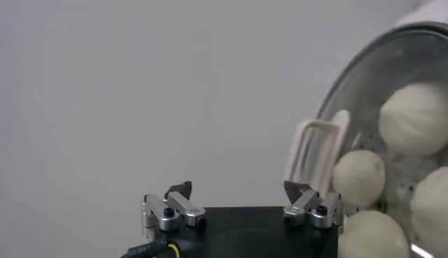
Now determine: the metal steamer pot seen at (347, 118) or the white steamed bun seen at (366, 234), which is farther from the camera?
The metal steamer pot
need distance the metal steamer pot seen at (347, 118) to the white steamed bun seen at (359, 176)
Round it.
Roughly 0.09 m
